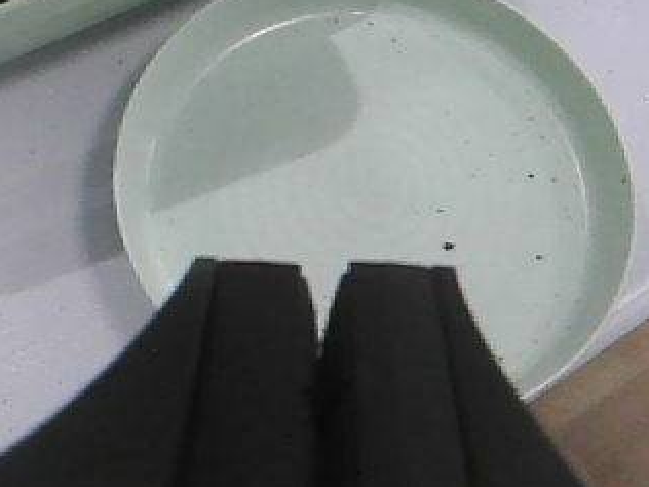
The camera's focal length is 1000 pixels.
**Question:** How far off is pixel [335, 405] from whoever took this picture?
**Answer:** 9.5cm.

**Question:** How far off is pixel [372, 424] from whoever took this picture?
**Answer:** 8.7cm.

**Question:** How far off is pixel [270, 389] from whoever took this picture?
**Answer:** 9.3cm.

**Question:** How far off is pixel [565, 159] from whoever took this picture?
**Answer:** 38.3cm.

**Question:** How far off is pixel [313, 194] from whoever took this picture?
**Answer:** 36.8cm.

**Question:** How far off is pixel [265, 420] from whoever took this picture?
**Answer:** 8.9cm.

